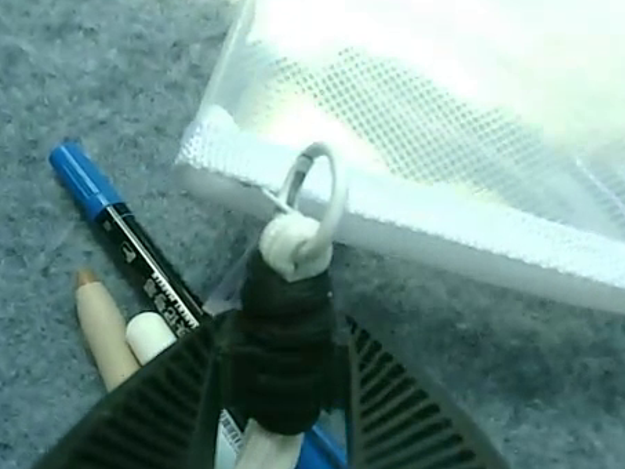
(1) i need the depth for the white-tipped pen located at (152, 337)
In centimetres, please.
Solution: 16.3 centimetres
(2) Between the spot at pixel (433, 224) and the spot at pixel (335, 2), which is further from where the shot was taken?
Solution: the spot at pixel (335, 2)
(3) Please tell me the depth of the spot at pixel (197, 442) as seen from the camera. In centimetres, please.
Solution: 9.3 centimetres
(4) What is the direct line distance between the spot at pixel (433, 224) and the white-tipped pen located at (152, 337), in centimetres?
Solution: 7.9 centimetres
(5) Camera-to-spot at pixel (465, 305) range, in centimetres?
Solution: 16.8 centimetres
